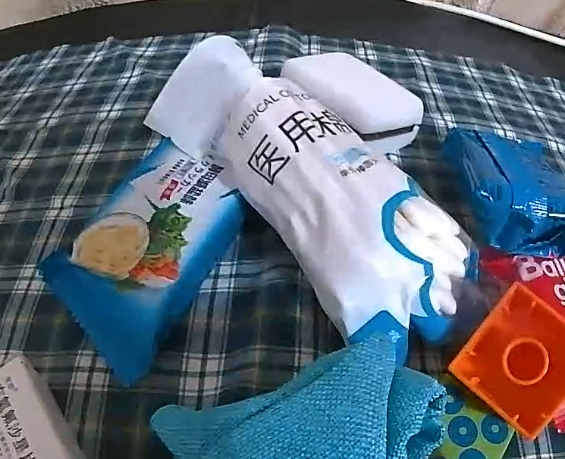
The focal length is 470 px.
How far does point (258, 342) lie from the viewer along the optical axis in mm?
150

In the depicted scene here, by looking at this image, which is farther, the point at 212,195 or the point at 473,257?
the point at 212,195

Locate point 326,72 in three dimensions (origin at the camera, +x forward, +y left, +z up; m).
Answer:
(0.222, -0.019, 0.079)

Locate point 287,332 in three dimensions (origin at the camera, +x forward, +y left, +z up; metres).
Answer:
(0.153, -0.001, -0.034)

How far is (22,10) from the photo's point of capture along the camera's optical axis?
0.357m

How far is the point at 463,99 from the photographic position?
0.278 m

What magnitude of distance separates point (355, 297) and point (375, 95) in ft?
0.408

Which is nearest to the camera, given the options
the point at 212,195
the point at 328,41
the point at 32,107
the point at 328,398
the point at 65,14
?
the point at 328,398

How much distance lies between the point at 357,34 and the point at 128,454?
12.43 inches

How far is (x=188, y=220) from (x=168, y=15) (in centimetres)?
26.3

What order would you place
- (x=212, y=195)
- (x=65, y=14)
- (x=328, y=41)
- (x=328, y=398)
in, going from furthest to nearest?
1. (x=65, y=14)
2. (x=328, y=41)
3. (x=212, y=195)
4. (x=328, y=398)

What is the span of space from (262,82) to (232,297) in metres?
0.076

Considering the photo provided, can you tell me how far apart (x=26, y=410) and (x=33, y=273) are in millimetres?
75

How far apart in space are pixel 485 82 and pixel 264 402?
29.2 centimetres

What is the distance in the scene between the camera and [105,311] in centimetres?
14.3

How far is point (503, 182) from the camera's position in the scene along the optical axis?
16.1 cm

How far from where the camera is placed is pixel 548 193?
159mm

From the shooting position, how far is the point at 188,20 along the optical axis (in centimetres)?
34.0

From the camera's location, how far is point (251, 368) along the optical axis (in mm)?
144

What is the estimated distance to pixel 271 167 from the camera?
0.145 m

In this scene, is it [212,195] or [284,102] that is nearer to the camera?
[284,102]

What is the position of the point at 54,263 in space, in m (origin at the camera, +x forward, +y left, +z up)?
(0.150, 0.079, -0.007)

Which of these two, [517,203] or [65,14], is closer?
[517,203]
